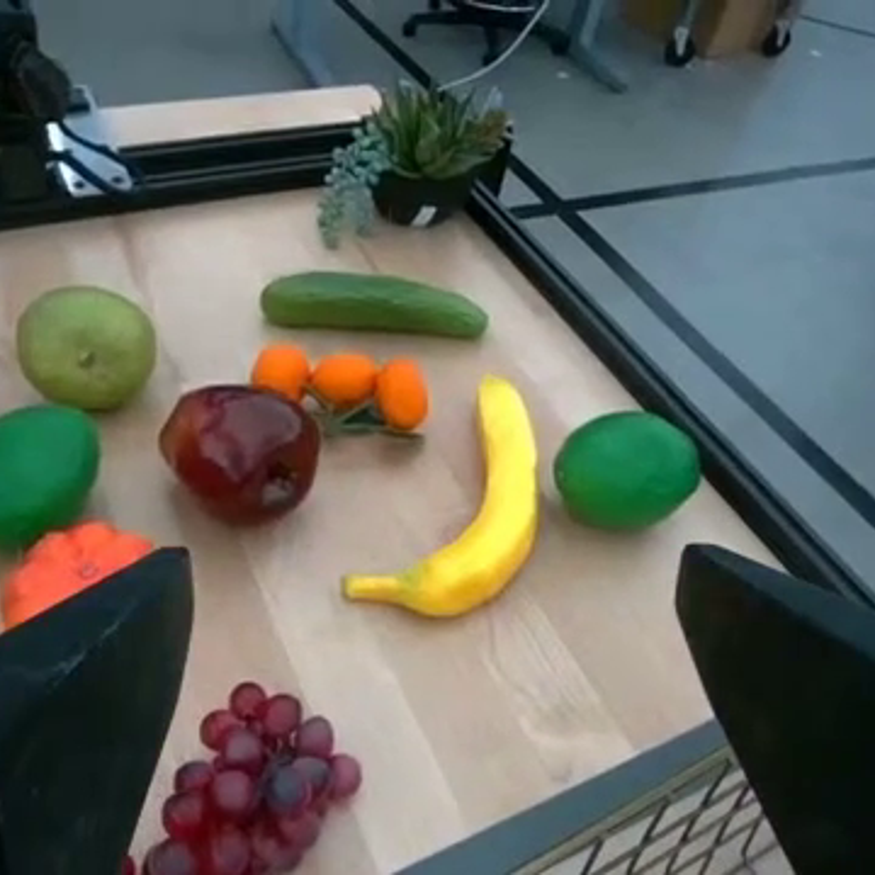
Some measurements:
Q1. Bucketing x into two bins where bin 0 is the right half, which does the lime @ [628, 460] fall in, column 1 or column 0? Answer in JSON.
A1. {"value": "column 0"}

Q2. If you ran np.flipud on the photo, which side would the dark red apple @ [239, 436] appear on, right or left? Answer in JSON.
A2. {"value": "left"}

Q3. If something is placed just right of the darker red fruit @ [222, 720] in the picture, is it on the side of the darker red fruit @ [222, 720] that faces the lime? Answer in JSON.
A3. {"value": "yes"}

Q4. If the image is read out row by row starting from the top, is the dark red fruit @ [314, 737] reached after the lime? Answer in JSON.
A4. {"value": "yes"}

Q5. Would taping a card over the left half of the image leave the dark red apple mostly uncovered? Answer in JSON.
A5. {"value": "no"}

